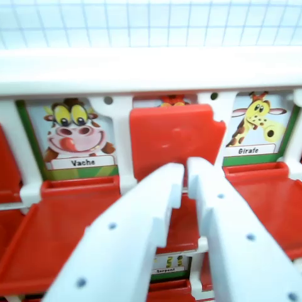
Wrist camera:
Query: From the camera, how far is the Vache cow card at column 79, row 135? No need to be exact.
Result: 7 cm
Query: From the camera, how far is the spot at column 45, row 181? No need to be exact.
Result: 8 cm
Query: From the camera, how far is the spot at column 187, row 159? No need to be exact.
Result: 7 cm
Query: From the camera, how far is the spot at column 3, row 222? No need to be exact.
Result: 8 cm
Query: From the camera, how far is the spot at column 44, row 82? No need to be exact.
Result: 5 cm
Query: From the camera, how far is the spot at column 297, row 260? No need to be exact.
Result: 13 cm
